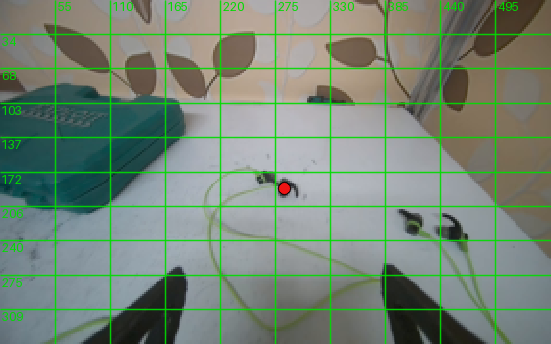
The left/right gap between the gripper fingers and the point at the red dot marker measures 5 mm to the right.
